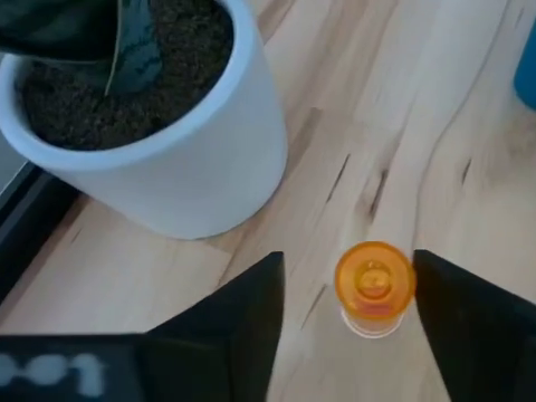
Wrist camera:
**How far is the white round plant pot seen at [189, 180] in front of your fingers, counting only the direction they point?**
2.8 cm forward.

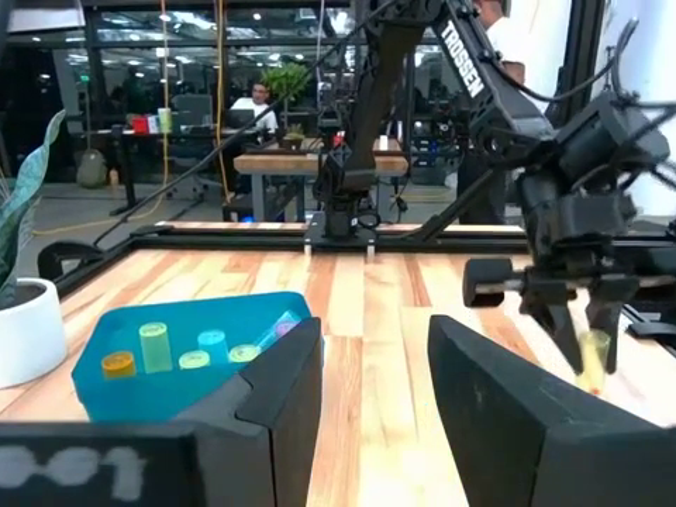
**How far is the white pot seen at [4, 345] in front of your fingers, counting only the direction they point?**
26.0 cm forward.

